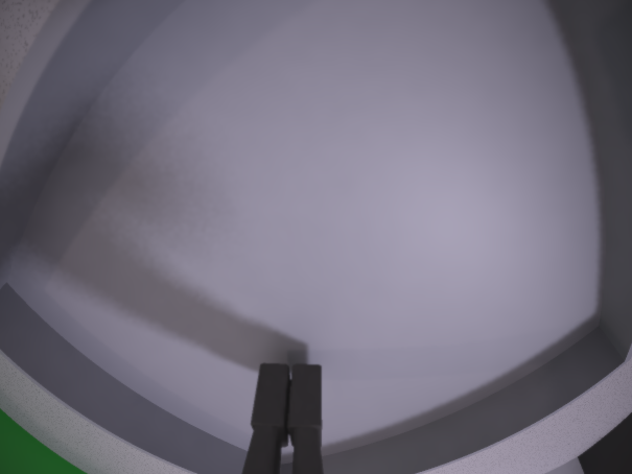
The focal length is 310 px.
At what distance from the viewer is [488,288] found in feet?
0.291

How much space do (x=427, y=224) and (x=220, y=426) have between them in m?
0.145

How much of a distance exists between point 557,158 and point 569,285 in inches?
2.32

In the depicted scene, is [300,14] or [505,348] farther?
[505,348]

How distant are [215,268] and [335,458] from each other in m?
0.154

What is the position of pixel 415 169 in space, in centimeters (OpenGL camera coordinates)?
(2.3, 1.6, -6.8)

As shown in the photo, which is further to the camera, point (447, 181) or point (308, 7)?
point (447, 181)

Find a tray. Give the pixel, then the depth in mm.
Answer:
(323,212), 74 mm

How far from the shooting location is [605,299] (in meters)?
0.095

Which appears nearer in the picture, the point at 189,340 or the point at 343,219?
the point at 343,219

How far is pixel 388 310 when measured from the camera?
0.092 m

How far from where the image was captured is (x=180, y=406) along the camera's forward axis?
12.7cm

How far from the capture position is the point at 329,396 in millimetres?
118

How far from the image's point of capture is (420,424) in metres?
0.141

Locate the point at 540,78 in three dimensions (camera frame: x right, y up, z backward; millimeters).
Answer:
(57, 40, -55)

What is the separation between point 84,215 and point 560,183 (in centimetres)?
14.2

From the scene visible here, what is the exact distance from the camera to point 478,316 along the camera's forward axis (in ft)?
0.314

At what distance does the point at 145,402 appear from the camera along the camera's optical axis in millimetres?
124
